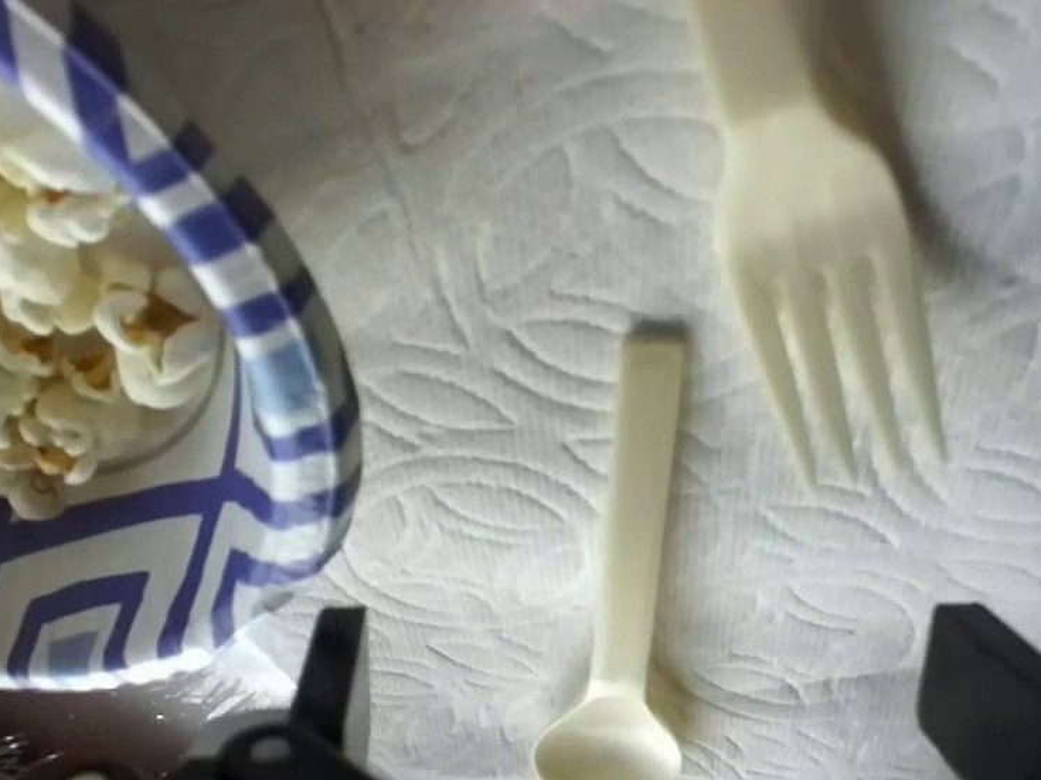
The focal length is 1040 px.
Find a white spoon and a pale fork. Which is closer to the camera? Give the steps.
White spoon: pixel (609, 752), depth ~ 25.2 cm
Pale fork: pixel (810, 228), depth ~ 13.9 cm
Compare the depths: 13.9 < 25.2
Closer: pale fork
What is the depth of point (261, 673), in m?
0.249
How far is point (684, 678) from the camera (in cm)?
22.9
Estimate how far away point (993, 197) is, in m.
0.134
